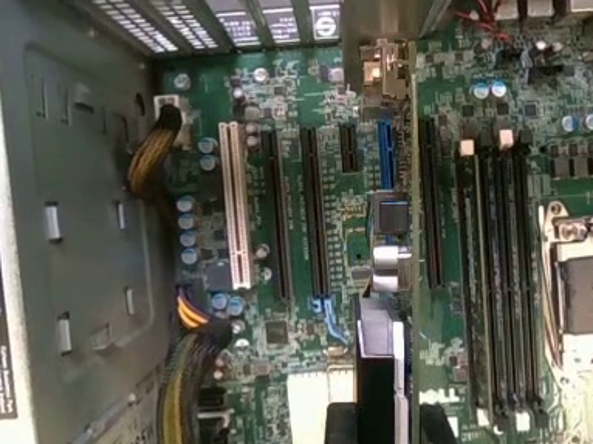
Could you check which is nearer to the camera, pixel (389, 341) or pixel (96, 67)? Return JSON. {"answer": "pixel (389, 341)"}
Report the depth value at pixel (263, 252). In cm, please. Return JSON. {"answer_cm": 32}
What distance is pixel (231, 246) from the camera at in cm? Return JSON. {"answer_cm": 31}
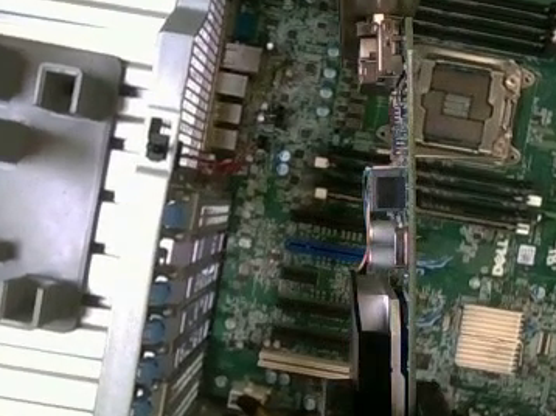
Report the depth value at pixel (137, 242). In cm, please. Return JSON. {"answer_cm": 29}
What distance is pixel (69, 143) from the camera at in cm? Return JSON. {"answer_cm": 46}
